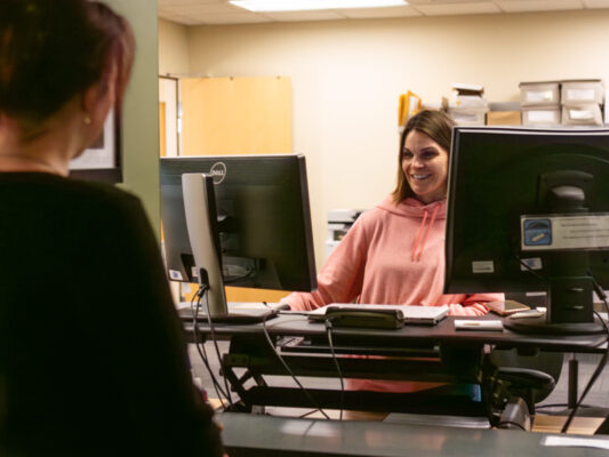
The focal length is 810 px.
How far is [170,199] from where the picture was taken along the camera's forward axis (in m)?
2.14

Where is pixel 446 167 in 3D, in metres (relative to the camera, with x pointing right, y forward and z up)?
(0.45, 2.62, 0.20)

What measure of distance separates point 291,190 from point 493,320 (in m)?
0.57

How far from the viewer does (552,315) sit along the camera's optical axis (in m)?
1.87

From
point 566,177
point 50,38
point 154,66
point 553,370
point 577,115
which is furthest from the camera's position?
point 577,115

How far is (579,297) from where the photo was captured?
1.88 m

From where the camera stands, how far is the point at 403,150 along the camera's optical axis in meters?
2.65

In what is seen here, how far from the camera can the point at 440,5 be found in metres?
6.19

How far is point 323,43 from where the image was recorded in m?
6.97

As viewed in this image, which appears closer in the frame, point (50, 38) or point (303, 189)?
point (50, 38)

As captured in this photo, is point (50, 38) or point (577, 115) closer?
point (50, 38)

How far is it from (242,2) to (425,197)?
3.97 metres

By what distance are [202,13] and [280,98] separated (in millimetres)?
946

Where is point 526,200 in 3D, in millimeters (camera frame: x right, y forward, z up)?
(506, 1865, 64)

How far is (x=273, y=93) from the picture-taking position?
22.6 feet

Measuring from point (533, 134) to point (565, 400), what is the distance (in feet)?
10.2

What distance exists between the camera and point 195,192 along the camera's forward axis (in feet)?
6.38

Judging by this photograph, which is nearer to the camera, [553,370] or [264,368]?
[264,368]

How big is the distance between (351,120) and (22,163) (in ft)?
20.4

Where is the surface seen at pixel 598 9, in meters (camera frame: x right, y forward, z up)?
(2.27, 6.31, 1.69)

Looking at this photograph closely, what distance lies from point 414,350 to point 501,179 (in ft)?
1.43

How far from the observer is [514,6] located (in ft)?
20.4

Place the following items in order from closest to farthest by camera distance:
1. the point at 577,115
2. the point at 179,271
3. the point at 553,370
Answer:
the point at 179,271
the point at 553,370
the point at 577,115
